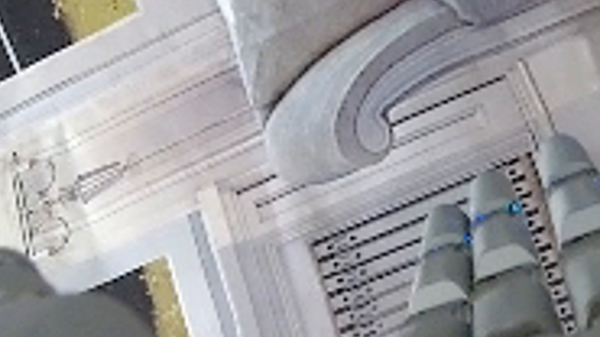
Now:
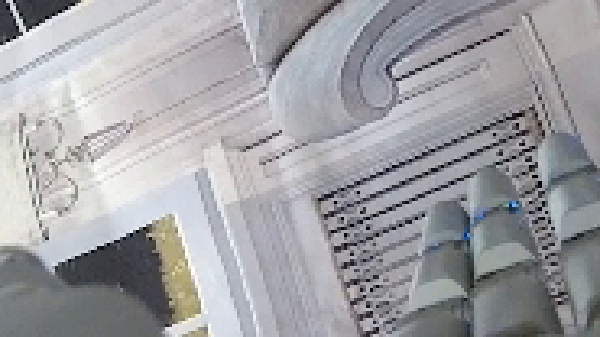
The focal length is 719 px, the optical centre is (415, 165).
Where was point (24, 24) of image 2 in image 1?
[18, 63]
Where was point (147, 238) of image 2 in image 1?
[139, 280]
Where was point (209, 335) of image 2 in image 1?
out of view
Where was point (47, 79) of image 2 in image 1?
[41, 118]
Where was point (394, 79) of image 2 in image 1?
[389, 124]
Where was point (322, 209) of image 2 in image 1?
[316, 253]
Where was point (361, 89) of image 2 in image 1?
[357, 133]
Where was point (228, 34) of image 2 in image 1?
[224, 76]
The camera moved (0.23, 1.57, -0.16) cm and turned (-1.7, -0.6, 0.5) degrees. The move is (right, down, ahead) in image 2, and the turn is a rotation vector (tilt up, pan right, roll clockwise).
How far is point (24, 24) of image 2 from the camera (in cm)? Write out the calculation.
Same point in image 1: (18, 63)
Lens distortion: small, but non-square pixels can throw off triangulation
Depth ≈ 63.1 cm
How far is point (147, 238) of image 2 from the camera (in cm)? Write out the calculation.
Same point in image 1: (139, 280)
Lens distortion: small, but non-square pixels can throw off triangulation
Depth ≈ 60.1 cm
